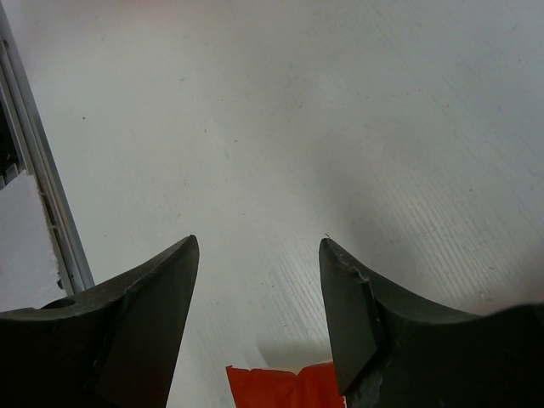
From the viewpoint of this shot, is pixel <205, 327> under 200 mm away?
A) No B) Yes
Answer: A) No
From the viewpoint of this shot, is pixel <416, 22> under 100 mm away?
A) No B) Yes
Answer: A) No
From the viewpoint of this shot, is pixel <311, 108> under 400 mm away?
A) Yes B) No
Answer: A) Yes
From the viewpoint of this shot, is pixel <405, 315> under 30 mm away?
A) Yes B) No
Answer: B) No
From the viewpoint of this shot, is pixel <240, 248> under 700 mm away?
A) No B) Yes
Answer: B) Yes
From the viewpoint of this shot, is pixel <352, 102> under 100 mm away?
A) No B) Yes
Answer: A) No
